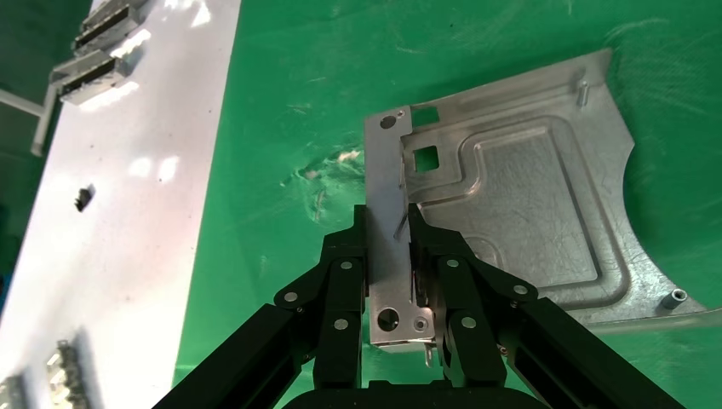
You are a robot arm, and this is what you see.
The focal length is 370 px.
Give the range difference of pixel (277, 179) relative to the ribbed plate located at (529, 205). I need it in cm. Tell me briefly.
Along the optical axis, pixel (277, 179) is offset behind the ribbed plate located at (529, 205) by 6.7cm.
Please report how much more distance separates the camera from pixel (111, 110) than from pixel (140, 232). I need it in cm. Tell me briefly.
With pixel (140, 232) set to zero depth, pixel (111, 110) sits at 8.0cm.
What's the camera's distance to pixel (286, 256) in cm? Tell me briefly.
Pixel (286, 256) is at a depth of 22.1cm.
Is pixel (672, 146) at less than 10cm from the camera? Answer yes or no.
no
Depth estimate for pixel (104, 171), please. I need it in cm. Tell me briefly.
Pixel (104, 171) has a depth from the camera of 47.7cm.
